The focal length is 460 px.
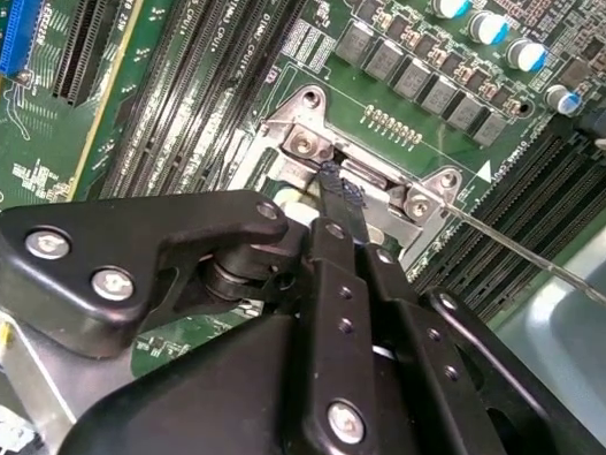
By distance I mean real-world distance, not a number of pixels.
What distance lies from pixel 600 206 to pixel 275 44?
0.126 metres

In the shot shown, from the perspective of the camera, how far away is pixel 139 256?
7.7cm

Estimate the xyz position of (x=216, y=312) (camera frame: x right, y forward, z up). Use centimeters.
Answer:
(-2.1, 10.8, -2.0)

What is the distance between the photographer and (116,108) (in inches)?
5.04

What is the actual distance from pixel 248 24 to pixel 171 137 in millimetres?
44

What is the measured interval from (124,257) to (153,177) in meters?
0.089

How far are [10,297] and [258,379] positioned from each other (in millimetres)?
38

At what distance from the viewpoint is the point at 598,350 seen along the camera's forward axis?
15.7 cm

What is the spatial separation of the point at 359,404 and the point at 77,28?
0.125m

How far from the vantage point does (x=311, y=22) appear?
135 mm

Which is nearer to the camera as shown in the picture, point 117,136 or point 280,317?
point 280,317

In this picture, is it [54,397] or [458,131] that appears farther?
[458,131]

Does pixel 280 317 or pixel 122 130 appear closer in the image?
pixel 280 317

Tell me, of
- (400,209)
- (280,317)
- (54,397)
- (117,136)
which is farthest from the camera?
(400,209)

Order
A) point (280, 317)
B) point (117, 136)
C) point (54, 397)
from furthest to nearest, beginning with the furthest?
point (117, 136)
point (280, 317)
point (54, 397)

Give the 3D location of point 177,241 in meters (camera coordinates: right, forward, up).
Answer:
(-0.024, 0.087, -0.003)

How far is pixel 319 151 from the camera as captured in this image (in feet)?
0.493

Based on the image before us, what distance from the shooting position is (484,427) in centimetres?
7.4

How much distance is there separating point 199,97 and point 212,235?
0.218ft

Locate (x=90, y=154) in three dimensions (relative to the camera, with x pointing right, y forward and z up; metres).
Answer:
(-0.059, 0.125, 0.020)

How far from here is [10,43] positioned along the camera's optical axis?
129mm

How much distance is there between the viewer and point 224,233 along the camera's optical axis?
0.098m

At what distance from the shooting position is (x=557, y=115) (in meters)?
0.149
